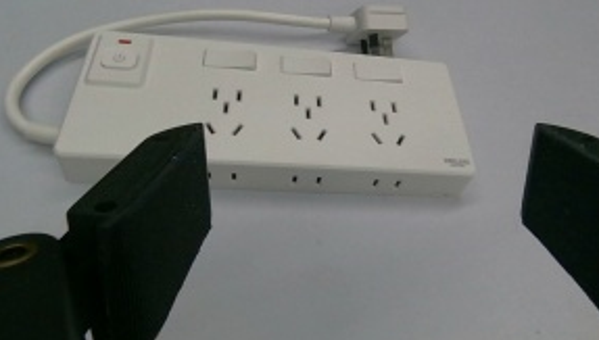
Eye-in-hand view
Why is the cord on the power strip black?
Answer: It isn't black; the cord is white.
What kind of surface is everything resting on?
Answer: It's a plain, smooth, pale grey-white surface.
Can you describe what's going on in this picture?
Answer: A white power strip lies on a plain pale surface, with its cord looping behind it to a plug near the back. Two dark gripper fingers reach in from the left and right sides, open and not holding anything.
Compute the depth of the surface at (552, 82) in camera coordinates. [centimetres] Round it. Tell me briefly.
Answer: 32 cm or so.
